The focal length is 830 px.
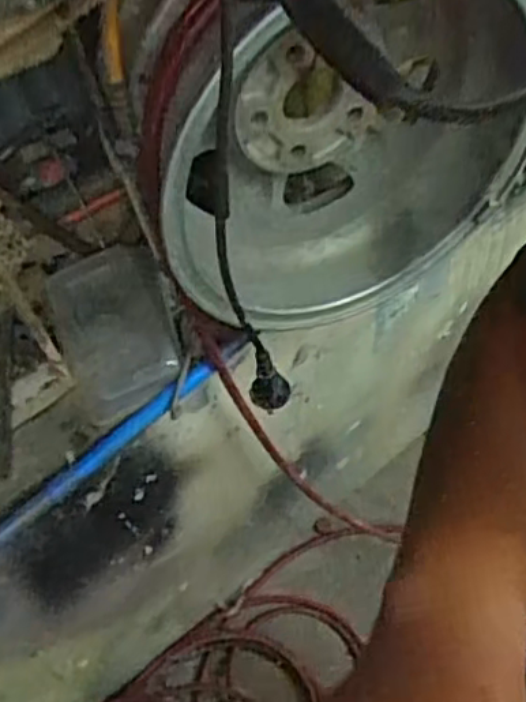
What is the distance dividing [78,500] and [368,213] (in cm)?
46.2

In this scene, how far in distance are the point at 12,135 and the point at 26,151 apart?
0.065 m

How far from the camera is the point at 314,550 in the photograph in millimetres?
1568

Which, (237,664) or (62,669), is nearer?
(62,669)

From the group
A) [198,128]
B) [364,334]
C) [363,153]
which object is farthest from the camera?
[364,334]

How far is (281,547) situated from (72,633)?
467 mm

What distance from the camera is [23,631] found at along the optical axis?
1.086 metres

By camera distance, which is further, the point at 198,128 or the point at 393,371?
the point at 393,371

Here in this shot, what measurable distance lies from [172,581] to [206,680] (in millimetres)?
274

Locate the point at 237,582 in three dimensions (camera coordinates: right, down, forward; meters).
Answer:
(-0.046, 0.425, 1.507)

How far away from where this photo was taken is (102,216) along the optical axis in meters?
1.004

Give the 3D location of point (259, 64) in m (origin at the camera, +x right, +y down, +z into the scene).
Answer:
(-0.002, -0.243, 0.730)

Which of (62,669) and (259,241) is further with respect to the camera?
(62,669)

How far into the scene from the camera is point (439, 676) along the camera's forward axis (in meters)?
0.292

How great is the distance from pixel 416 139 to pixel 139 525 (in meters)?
0.594

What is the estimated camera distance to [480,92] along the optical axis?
78.1 cm

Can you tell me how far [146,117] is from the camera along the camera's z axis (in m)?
0.739

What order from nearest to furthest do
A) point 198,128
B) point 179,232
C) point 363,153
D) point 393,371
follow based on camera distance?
point 198,128 < point 179,232 < point 363,153 < point 393,371

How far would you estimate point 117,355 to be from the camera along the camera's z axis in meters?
0.905

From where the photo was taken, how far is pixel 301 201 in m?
0.931

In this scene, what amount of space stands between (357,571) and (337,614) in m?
0.090

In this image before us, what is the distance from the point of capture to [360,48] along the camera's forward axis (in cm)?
80.4

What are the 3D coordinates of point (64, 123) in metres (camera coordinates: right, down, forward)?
(-0.219, -0.251, 0.954)
